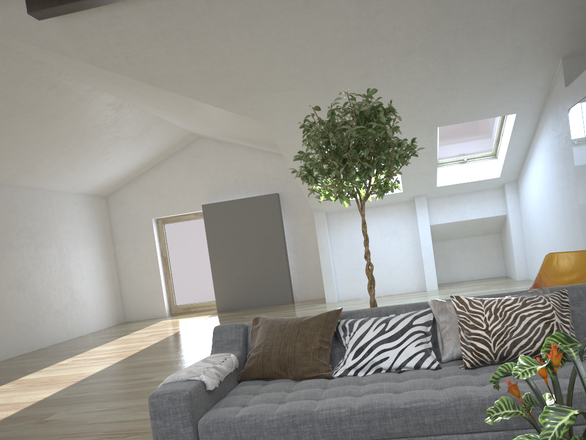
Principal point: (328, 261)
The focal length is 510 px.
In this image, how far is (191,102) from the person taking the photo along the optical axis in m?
6.41

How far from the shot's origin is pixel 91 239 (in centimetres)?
1038

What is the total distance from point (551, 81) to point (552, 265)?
287cm

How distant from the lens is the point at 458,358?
255 centimetres

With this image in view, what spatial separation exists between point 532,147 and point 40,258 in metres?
8.34

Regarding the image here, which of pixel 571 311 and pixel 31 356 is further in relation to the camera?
pixel 31 356

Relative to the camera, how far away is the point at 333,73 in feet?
19.2

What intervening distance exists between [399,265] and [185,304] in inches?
192

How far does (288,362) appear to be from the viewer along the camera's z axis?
104 inches

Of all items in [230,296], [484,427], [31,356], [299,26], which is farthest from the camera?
[230,296]

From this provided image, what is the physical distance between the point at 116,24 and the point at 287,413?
4.54m

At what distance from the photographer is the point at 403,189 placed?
28.9 feet

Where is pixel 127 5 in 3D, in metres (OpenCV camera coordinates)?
(-1.89, -2.41, 4.78)

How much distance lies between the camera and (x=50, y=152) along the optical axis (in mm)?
8098

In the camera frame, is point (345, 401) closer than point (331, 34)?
Yes

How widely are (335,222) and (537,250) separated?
3526 millimetres

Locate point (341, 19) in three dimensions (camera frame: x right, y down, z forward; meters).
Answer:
(0.14, -2.45, 5.13)

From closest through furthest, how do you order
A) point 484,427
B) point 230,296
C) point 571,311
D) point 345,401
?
point 484,427 < point 345,401 < point 571,311 < point 230,296

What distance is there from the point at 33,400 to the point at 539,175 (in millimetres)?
6912

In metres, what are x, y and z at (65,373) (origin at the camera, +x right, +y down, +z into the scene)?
(-3.10, 1.31, 6.00)

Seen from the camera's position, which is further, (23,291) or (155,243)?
(155,243)

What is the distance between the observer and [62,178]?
9.15m

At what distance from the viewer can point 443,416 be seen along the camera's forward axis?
2.02 m
